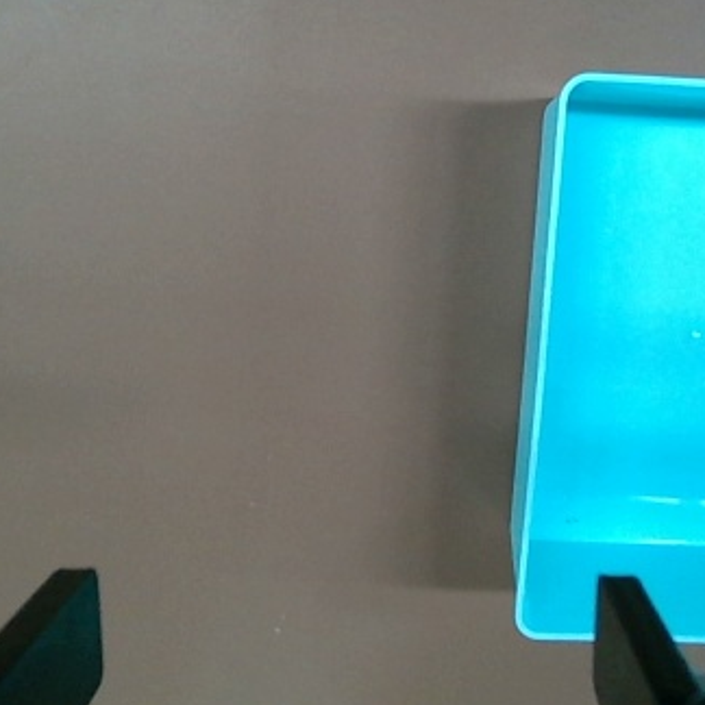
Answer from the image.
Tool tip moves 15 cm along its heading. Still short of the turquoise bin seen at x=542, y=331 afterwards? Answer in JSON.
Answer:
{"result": true}
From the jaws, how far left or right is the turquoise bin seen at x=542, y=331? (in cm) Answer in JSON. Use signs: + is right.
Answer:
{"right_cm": 8}
